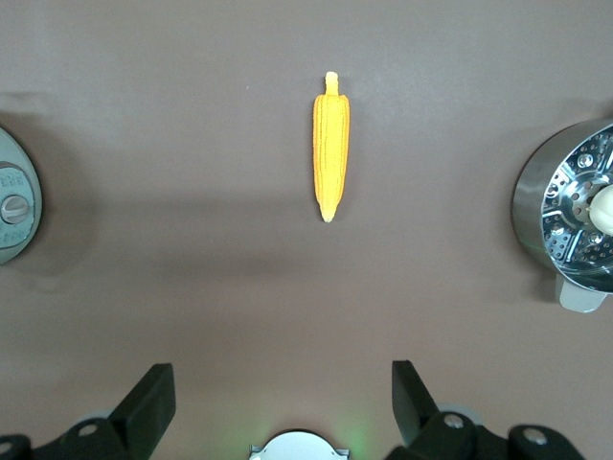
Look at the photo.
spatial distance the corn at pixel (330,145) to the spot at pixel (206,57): 0.22 metres
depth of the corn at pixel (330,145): 0.50 metres
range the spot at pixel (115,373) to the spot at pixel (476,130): 0.72 metres
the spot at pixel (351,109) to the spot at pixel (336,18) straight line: 0.12 metres
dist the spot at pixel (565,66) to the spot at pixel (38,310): 0.91 metres
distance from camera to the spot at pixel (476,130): 0.53 metres
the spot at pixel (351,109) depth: 0.53 metres
